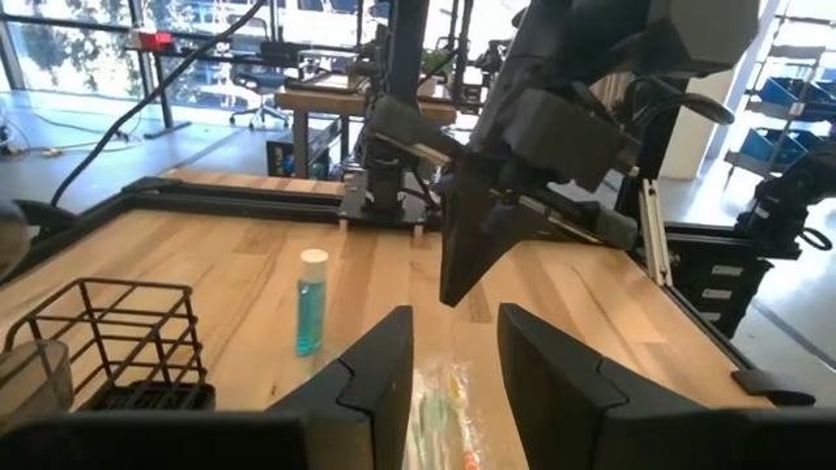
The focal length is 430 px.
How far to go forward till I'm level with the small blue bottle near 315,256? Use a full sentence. Depth-wise, along the approach, the small blue bottle near 315,256 lies in front of the fingers by 0.219 meters.
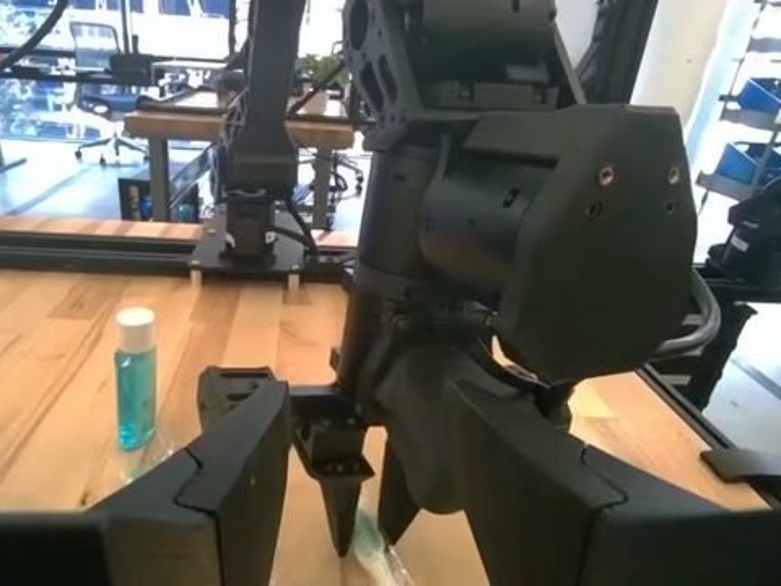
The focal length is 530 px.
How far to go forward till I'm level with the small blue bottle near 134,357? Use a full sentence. Depth-wise, along the approach, the small blue bottle near 134,357 lies in front of the fingers by 0.188 meters.
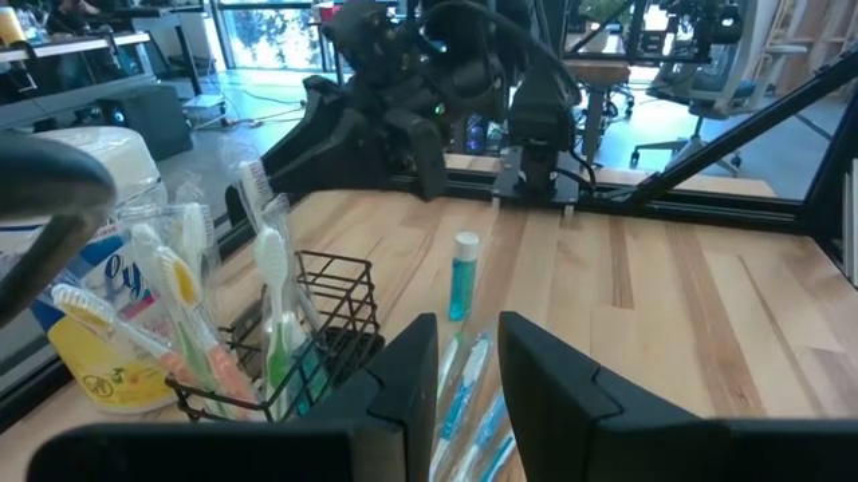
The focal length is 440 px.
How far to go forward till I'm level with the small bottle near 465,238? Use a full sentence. Depth-wise, along the approach, the small bottle near 465,238 lies in front of the fingers by 0.289 meters.
